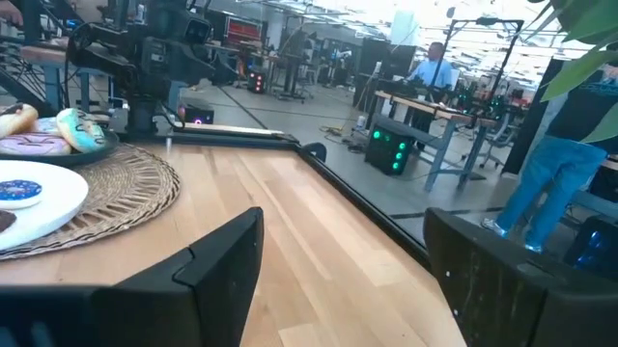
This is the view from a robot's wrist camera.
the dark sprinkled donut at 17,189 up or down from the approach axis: Down
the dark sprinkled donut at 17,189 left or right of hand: Left
